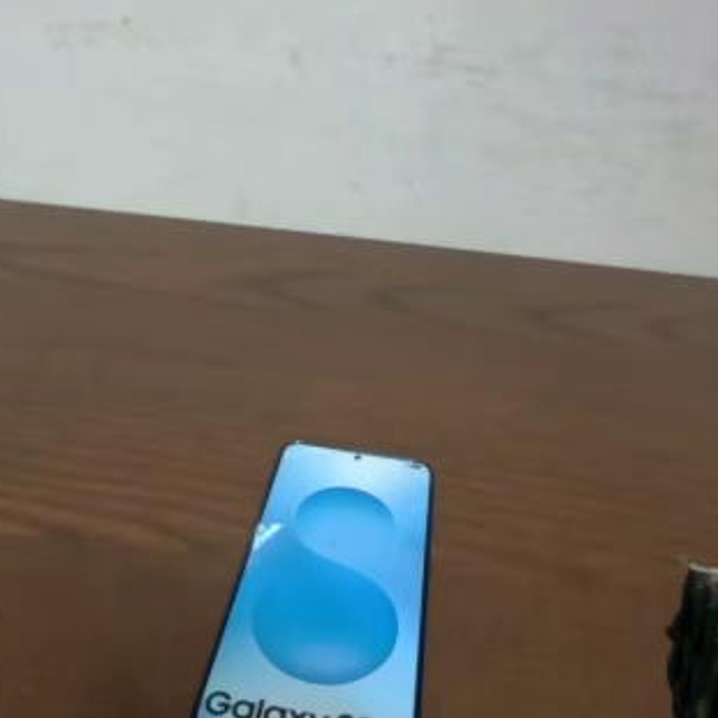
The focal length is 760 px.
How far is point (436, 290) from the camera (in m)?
0.546
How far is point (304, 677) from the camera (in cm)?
25.9
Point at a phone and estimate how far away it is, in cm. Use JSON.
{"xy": [313, 682], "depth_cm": 25.8}
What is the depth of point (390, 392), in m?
0.431
